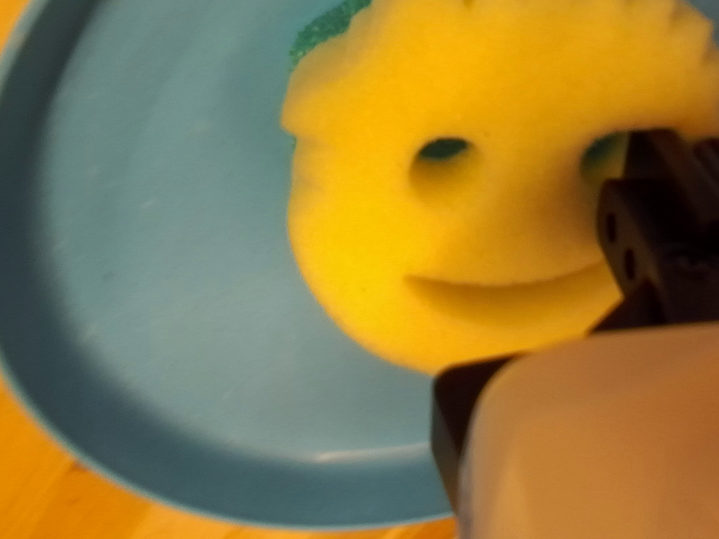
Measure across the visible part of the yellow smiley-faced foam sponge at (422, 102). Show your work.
Actual size ≈ 7.4 cm
Edges: (308, 27), (593, 216)
Apparent size = √((593 − 308)² + (216 − 27)²) = 342 px
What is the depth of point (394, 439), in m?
0.264
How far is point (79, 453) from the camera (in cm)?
19.8
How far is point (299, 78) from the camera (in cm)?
14.1
